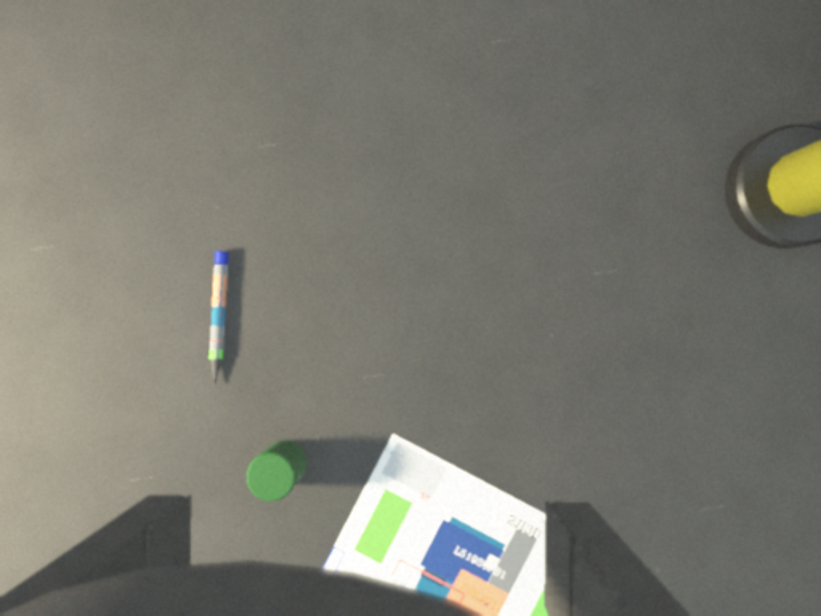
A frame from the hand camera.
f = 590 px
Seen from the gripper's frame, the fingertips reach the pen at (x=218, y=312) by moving 0.139 meters to the left, 0.051 meters up and 0.317 meters forward.
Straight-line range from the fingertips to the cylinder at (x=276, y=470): 0.300 meters.
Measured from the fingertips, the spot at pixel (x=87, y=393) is 0.409 meters away.
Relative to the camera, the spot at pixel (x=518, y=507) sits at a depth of 0.448 meters.
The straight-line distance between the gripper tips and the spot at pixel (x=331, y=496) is 0.341 meters.
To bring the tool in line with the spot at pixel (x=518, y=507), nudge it right.
